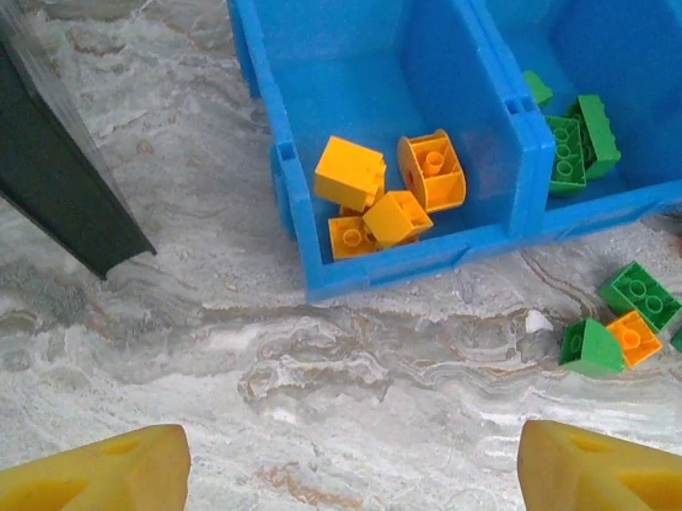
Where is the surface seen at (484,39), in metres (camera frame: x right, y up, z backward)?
(0.093, 0.139, -0.312)

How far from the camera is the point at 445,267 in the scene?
349 millimetres

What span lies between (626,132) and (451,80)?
15.8 centimetres

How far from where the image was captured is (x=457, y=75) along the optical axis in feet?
1.107

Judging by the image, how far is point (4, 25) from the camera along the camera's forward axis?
229 mm

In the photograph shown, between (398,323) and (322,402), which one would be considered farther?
(398,323)

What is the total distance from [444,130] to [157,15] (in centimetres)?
29.0

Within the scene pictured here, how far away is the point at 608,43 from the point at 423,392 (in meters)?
0.313

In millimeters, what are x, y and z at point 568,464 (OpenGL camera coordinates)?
(35, -32, -72)

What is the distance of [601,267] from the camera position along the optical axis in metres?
0.385

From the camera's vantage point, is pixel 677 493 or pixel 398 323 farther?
pixel 398 323

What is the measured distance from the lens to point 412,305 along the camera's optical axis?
14.28 inches

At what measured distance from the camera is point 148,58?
1.414ft

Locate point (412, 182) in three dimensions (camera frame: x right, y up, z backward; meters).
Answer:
(0.055, 0.056, -0.373)

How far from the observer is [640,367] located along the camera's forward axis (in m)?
0.357

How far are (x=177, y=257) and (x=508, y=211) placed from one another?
0.240 meters

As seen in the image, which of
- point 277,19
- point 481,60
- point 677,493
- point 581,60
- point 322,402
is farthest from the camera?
point 581,60

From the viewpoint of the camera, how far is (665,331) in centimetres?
36.9

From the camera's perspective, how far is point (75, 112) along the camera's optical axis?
0.382 meters

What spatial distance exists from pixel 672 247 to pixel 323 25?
34.4cm

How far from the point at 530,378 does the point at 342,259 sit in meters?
0.163

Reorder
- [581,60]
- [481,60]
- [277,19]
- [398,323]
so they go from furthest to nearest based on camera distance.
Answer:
[581,60] → [277,19] → [398,323] → [481,60]

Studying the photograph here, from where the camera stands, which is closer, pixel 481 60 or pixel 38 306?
pixel 481 60
